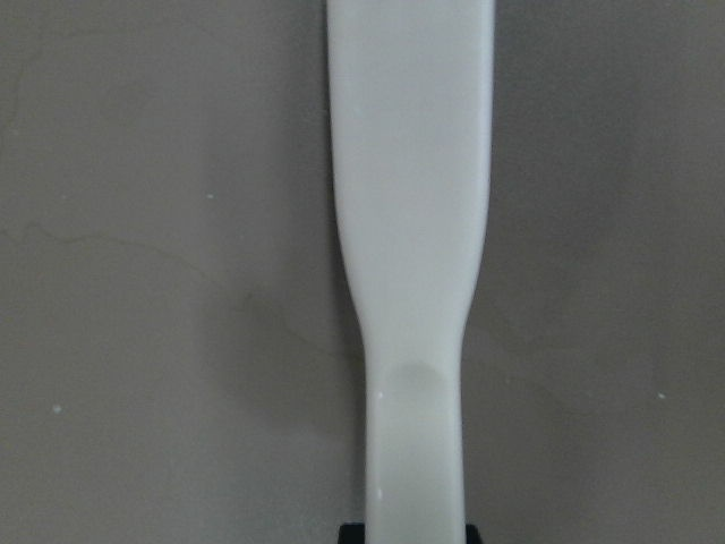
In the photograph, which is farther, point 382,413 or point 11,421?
point 11,421

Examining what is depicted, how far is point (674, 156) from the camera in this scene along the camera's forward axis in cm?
17.5

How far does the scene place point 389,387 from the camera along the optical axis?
0.382ft

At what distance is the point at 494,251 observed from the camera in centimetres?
18.1

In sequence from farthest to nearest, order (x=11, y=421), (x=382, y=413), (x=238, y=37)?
(x=11, y=421)
(x=238, y=37)
(x=382, y=413)

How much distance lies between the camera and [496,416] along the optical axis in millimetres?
189

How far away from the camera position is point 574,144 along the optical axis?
6.91 inches

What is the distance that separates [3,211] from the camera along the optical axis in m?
0.187

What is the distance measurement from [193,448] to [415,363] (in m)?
0.118

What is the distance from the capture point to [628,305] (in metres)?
0.182

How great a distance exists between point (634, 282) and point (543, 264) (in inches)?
1.27

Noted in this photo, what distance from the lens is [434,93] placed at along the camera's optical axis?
12.4 centimetres

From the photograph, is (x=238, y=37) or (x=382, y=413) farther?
(x=238, y=37)

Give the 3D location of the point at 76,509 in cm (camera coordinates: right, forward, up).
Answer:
(-11.1, 20.1, -9.2)

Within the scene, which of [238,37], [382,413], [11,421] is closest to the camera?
[382,413]

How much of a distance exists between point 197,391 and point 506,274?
11.9 cm

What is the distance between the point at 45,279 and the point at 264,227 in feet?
0.271

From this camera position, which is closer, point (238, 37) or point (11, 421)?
point (238, 37)

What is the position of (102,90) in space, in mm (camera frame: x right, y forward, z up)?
(-90, 180, 62)

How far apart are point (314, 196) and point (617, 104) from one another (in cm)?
10.6

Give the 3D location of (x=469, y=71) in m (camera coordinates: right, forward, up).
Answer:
(0.026, 0.130, 0.049)

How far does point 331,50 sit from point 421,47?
0.079 ft

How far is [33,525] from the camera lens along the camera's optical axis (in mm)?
203
